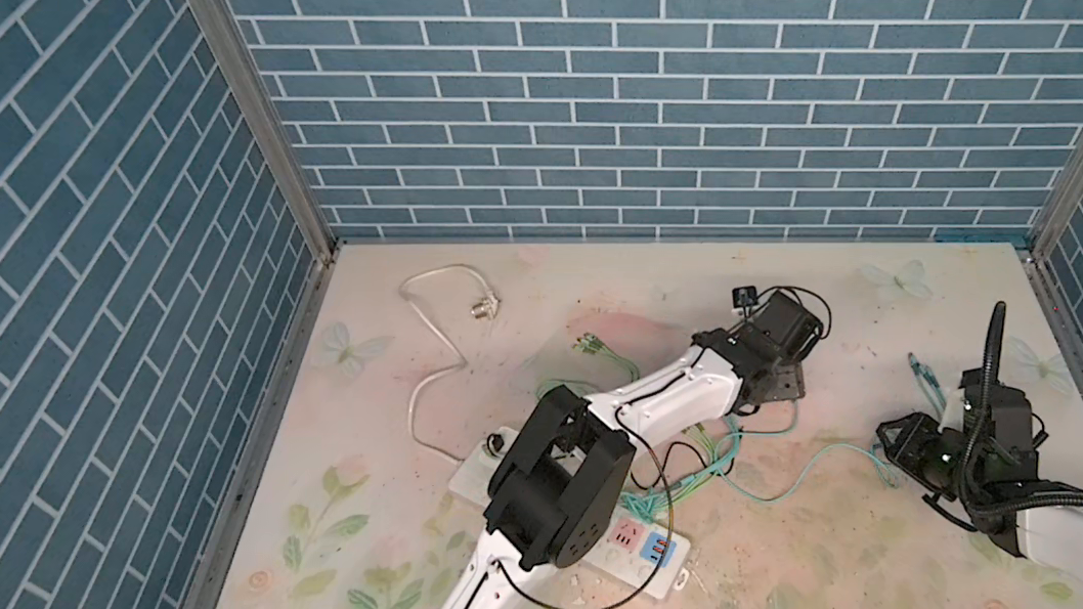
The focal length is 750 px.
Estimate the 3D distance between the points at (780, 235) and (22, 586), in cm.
105.6
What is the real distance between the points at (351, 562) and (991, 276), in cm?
103.4
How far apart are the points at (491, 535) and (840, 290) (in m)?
0.76
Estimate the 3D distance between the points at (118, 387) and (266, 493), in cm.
23.7
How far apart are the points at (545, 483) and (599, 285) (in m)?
0.58
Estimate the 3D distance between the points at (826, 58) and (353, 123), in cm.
68.0
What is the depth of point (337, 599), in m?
0.87
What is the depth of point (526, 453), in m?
0.64
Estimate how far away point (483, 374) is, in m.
1.08
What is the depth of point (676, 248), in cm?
124.5
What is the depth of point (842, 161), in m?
1.15
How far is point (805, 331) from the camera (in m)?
0.84
